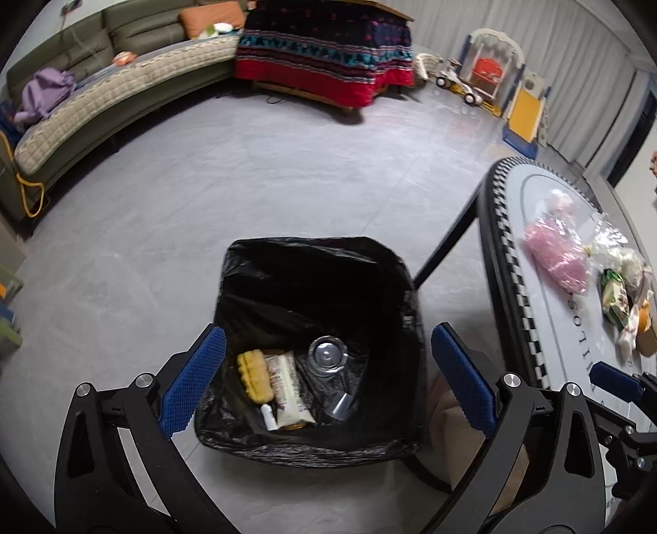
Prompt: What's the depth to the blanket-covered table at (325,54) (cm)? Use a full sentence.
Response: The depth of the blanket-covered table at (325,54) is 93.8 cm.

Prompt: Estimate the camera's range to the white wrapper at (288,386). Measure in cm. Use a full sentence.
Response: The white wrapper at (288,386) is at a depth of 45.0 cm.

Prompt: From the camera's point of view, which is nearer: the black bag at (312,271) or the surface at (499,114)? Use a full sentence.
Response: Between the black bag at (312,271) and the surface at (499,114), the lens is nearest to the black bag at (312,271).

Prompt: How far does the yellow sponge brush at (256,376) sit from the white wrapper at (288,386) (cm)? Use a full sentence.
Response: In the real scene, the white wrapper at (288,386) and the yellow sponge brush at (256,376) are separated by 6.6 cm, point to point.

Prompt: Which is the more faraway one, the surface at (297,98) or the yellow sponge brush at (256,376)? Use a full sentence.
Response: Between the surface at (297,98) and the yellow sponge brush at (256,376), the object deeper in the scene is the surface at (297,98).

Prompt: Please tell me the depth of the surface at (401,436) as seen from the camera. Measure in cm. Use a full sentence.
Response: The surface at (401,436) is at a depth of 29.9 cm.

